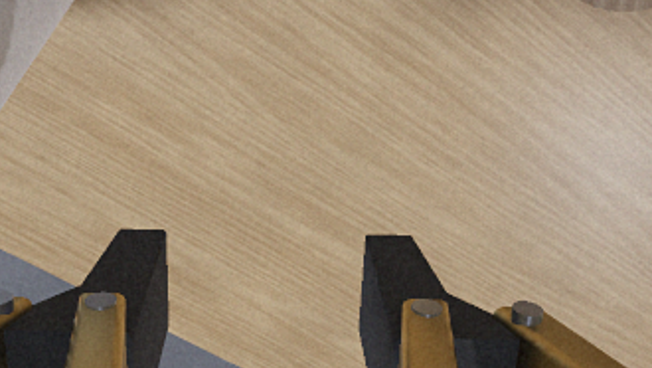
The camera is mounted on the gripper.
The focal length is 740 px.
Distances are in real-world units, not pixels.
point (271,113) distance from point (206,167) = 0.035 m
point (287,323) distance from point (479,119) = 0.130 m
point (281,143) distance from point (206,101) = 0.031 m
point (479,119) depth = 0.260 m
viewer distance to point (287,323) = 0.330 m
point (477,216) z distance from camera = 0.288 m
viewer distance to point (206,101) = 0.258 m
